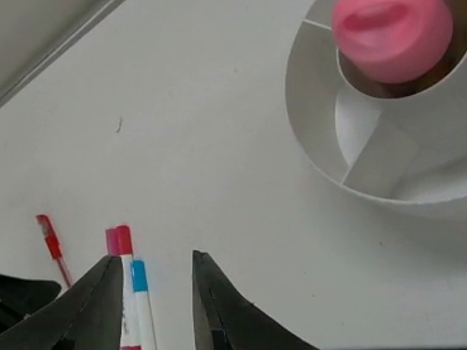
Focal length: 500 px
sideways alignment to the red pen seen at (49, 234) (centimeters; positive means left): 13.5
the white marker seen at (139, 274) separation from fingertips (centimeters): 32.4
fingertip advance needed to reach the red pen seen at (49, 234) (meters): 0.256
